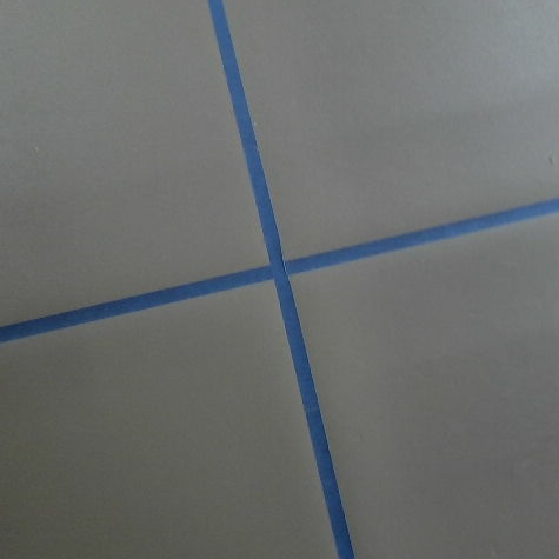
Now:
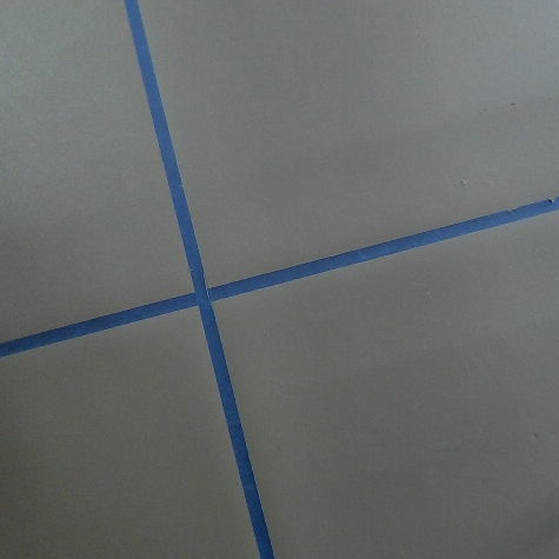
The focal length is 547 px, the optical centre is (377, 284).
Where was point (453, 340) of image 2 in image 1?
[545, 323]
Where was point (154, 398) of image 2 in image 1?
[223, 381]
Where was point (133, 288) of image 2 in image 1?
[201, 259]
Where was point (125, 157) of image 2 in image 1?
[194, 115]
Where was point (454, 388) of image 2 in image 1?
[547, 374]
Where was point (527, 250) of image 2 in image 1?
out of view
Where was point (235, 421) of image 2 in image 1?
[314, 408]
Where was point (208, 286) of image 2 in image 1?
[285, 258]
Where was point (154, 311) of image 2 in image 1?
[224, 284]
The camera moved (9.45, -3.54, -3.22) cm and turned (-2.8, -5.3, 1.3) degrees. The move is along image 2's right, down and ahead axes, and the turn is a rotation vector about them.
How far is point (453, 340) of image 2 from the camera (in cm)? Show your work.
In image 1: (545, 323)
Lens distortion: small
Without the rotation = (545, 323) rotated by (2.8, 5.3, -1.3) degrees = (602, 293)
Parallax in x = 602 - 453 = 149 px
Pixels from centre = 602 - 377 = 225 px
Depth = (focal length × move right - pixels from centre × move ahead) / parallax = (547 × 9.45 - 225 × (-3.22)) / 149 = (5169.15 - (-724.5)) / 149 = 5893.65 / 149 = 39.6 cm
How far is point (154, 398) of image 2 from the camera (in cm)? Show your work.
In image 1: (223, 381)
Lens distortion: small
Without the rotation = (223, 381) rotated by (2.8, 5.3, -1.3) degrees = (279, 355)
Parallax in x = 279 - 154 = 125 px
Pixels from centre = 279 - 377 = -98 px
Depth = (focal length × move right - pixels from centre × move ahead) / parallax = (547 × 9.45 - (-98) × (-3.22)) / 125 = (5169.15 - 315.56) / 125 = 4853.59 / 125 = 38.8 cm
